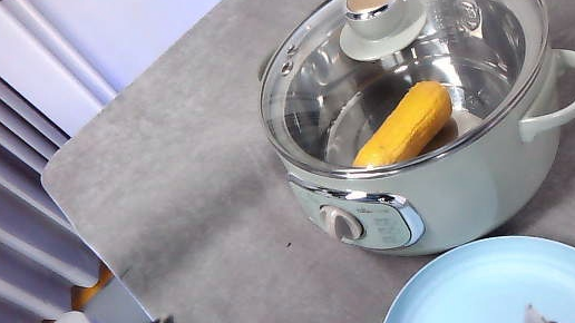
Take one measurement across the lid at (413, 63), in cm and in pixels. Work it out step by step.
Physical size ≈ 23.6 cm
Endpoints: (262, 112), (546, 21)
Apparent size = √((546 − 262)² + (112 − 21)²) = 298 px
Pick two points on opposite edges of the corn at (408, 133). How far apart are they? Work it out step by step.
Physical size ≈ 4.0 cm
Endpoints: (388, 117), (423, 146)
Apparent size = √((423 − 388)² + (146 − 117)²) = 45 px
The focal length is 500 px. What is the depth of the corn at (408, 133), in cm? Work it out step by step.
Distance from the camera = focal length × physical size ÷ apparent size = 500 × 4.0 ÷ 45 = 44.4 cm
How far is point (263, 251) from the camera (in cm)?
53.2
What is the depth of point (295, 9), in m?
0.762
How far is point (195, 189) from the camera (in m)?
0.622
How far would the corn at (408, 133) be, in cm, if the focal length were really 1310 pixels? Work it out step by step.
Distance from the camera = focal length × physical size ÷ apparent size = 1310 × 4.0 ÷ 45 = 116.4 cm
